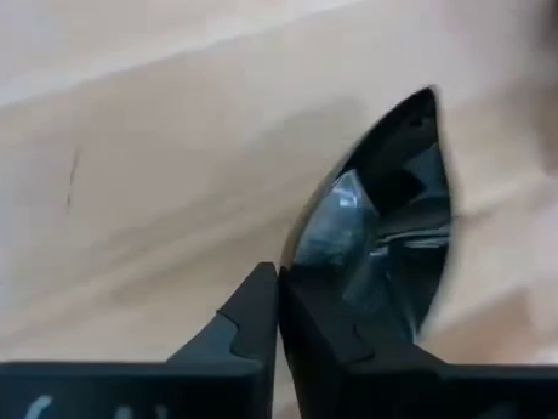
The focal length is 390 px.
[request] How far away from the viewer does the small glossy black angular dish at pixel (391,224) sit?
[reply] 11.2 cm
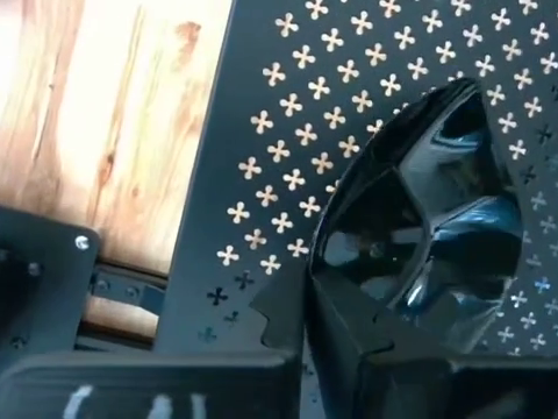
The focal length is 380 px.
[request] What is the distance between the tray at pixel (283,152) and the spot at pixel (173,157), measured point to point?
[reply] 16.5 cm
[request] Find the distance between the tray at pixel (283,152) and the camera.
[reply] 13.3 cm
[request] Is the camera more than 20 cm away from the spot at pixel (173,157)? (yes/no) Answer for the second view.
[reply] yes
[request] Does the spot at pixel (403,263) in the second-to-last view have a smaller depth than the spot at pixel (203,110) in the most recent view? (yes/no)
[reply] yes
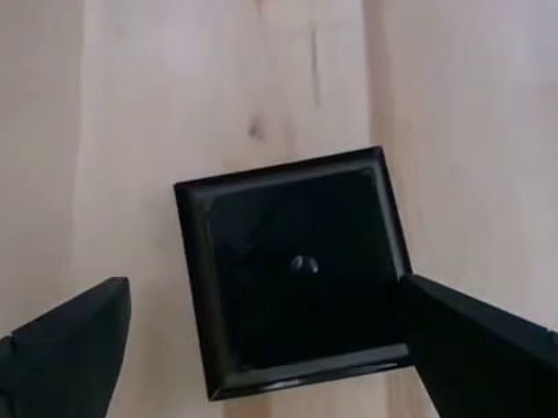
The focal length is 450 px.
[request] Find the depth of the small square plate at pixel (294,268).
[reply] 10.8 cm
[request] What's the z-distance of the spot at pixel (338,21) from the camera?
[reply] 13.0 cm
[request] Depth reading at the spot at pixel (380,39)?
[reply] 13.1 cm
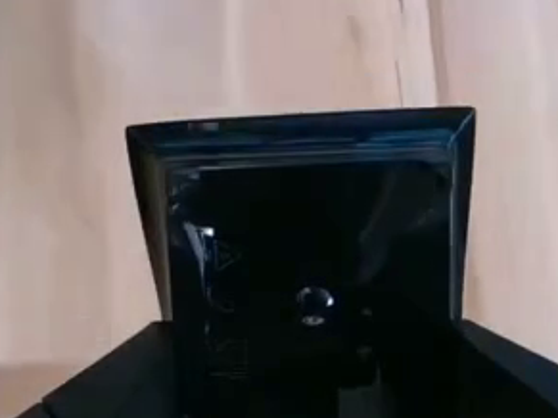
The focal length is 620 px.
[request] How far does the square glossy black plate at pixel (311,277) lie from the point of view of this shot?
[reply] 9.8 cm
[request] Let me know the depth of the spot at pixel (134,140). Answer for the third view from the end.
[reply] 27.1 cm
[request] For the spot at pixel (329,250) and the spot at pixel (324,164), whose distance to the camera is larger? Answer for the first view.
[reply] the spot at pixel (324,164)
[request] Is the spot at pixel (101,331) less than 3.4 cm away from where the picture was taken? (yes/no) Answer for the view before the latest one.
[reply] no
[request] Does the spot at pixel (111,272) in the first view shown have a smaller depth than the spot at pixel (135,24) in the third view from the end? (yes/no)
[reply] yes
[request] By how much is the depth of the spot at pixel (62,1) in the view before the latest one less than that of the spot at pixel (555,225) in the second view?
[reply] 2.4 cm
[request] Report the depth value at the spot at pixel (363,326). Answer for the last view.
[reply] 10.0 cm
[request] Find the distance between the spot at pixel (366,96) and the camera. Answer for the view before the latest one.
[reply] 12.8 cm
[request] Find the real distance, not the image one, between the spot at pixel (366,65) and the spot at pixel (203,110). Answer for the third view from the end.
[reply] 16.8 cm
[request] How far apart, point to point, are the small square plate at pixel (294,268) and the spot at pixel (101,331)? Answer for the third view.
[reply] 4.6 cm
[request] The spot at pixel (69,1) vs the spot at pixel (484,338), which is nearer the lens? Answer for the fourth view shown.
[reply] the spot at pixel (484,338)
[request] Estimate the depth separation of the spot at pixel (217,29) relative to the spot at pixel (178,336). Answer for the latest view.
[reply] 16.3 cm
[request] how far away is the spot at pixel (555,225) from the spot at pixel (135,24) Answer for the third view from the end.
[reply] 26.9 cm
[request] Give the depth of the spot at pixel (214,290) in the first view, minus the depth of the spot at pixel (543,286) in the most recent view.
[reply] -10.9 cm
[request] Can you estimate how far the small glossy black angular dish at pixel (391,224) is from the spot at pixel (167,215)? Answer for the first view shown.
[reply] 7.2 cm
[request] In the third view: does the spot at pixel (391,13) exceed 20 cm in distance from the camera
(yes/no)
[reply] no
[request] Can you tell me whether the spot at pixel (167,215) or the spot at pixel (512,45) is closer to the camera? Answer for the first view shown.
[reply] the spot at pixel (167,215)
